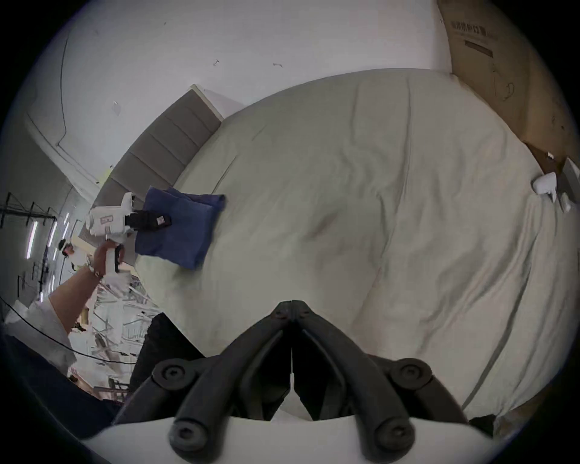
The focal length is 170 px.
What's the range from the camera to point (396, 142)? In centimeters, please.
27.0
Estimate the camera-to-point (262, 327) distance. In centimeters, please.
7.9
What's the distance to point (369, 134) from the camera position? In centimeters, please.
31.0
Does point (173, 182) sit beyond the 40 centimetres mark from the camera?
yes
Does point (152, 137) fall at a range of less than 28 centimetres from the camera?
no
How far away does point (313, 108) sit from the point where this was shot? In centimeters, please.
47.6
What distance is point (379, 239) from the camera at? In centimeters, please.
21.1
